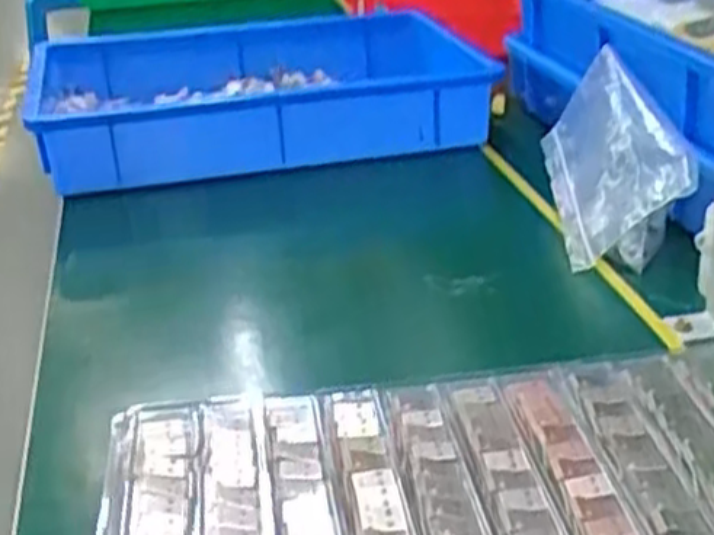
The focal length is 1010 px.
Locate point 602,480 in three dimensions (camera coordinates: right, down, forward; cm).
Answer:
(10.0, 8.6, 40.7)

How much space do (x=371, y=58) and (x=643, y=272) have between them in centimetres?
49.3

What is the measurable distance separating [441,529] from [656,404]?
0.125 m

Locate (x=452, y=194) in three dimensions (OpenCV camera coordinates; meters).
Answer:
(0.090, -0.069, 0.949)

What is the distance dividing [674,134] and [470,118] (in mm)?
245

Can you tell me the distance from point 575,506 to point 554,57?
27.54 inches

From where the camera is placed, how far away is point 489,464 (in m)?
0.417

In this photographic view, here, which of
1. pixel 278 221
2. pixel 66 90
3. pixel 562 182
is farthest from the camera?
pixel 66 90

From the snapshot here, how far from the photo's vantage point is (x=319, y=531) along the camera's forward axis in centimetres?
38.7

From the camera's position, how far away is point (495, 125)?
1031 millimetres

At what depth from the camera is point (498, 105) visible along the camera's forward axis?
106.1 centimetres

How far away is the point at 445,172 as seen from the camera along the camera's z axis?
37.50 inches

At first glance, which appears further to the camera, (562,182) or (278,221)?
(278,221)

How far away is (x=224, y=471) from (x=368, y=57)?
2.505 ft

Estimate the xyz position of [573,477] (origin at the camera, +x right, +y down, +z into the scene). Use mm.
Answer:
(88, 85, 408)

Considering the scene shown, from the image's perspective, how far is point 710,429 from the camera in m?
0.429

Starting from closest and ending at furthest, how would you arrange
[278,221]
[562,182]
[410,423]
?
[410,423], [562,182], [278,221]

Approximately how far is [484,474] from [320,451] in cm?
7.1

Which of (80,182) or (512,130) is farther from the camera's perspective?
(512,130)

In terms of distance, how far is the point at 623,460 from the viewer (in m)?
0.418

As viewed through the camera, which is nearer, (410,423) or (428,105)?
(410,423)

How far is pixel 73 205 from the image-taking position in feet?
2.913

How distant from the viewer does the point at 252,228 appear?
896 mm
